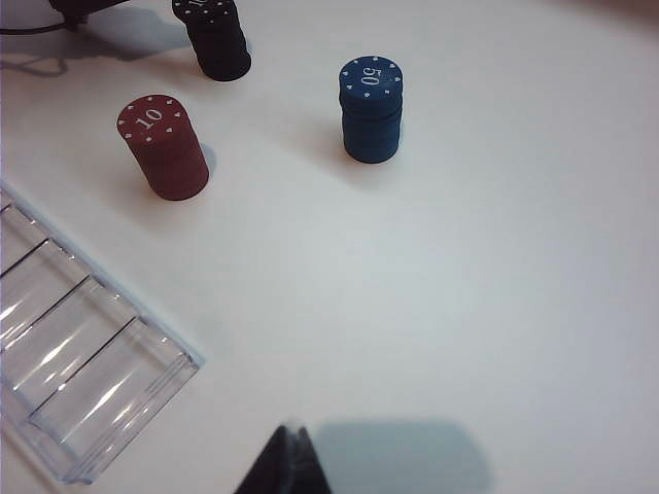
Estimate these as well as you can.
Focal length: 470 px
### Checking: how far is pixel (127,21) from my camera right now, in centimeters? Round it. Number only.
41

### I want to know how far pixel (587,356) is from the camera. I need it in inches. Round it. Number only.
10

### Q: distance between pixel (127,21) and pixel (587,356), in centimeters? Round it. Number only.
43

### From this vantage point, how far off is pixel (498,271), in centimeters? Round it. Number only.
28

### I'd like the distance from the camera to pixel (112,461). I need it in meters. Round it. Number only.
0.23

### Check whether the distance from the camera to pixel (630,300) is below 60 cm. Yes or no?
yes

